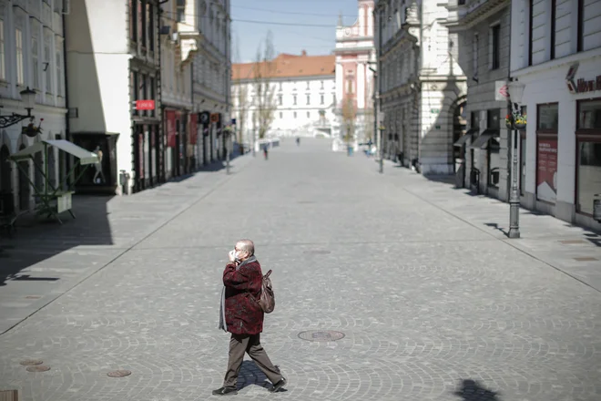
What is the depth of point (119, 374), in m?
8.195
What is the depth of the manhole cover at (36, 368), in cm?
839.1
